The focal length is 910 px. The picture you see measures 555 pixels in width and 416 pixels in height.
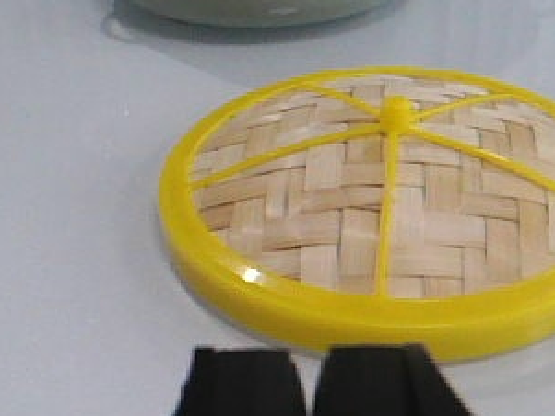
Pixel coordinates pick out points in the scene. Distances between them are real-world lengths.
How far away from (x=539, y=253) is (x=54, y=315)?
7.81 inches

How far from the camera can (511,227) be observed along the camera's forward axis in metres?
0.371

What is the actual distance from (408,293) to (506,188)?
0.075m

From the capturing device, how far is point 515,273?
1.159 ft

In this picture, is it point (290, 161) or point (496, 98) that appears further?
point (496, 98)

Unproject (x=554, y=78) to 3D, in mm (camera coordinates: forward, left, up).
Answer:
(544, -167, 79)

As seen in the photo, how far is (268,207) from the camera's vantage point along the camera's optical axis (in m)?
0.386

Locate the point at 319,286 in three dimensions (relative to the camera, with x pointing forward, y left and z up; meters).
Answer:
(0.351, -0.016, -0.030)

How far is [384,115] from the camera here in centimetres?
41.4

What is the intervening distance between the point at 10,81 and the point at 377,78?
8.98 inches

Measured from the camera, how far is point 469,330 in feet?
1.104

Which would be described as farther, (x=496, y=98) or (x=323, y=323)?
(x=496, y=98)

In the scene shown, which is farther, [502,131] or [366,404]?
[502,131]

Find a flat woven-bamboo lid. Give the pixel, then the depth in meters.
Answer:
(399,208), 0.373 meters

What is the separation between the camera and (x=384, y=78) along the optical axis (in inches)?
19.60

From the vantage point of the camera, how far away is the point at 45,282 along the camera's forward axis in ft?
1.297

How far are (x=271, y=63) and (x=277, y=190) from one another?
0.655 feet

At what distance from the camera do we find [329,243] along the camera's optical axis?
36.4 cm
